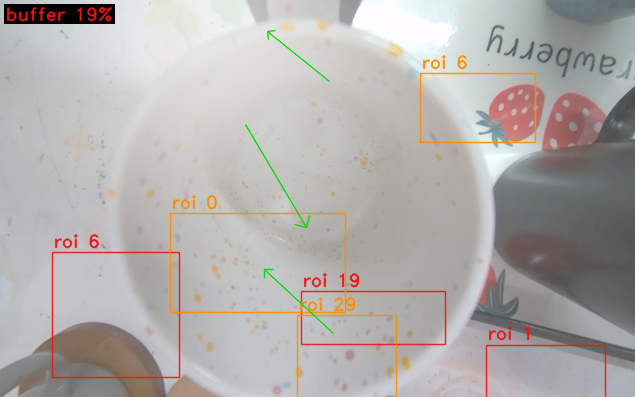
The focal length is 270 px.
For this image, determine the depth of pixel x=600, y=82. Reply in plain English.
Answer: The depth is 17.8 cm.
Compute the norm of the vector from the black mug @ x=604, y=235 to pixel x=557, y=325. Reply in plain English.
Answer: About 11.0 cm apart.
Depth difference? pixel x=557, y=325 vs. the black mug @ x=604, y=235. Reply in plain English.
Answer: Pixel x=557, y=325 sits 7.8 cm further back.
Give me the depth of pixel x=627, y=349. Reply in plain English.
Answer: Roughly 18.0 cm from the viewpoint.
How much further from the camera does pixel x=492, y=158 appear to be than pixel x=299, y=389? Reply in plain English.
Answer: The gap is 10.9 cm.
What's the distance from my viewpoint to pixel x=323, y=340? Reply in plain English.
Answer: Its depth is about 8.9 cm.
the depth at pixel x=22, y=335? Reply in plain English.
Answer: Roughly 21.1 cm from the viewpoint.
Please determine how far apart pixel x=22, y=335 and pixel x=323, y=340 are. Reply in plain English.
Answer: Around 27.3 cm, point to point.
